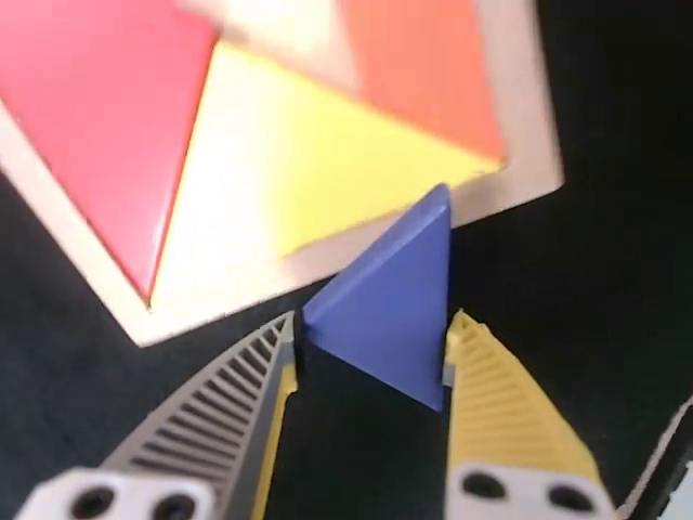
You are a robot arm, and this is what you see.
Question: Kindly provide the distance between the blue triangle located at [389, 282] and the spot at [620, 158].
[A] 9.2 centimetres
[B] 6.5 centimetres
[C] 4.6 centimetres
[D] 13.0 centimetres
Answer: B

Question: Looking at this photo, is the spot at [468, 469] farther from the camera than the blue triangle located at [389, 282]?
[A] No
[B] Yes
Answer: A

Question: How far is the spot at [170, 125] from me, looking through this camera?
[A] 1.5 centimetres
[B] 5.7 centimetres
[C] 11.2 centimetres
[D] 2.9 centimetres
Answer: C

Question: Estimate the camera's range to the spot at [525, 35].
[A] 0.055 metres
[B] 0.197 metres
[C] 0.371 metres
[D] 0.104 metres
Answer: D

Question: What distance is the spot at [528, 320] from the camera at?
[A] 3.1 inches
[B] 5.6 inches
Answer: B

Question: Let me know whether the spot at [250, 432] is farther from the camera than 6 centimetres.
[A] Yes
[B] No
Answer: A

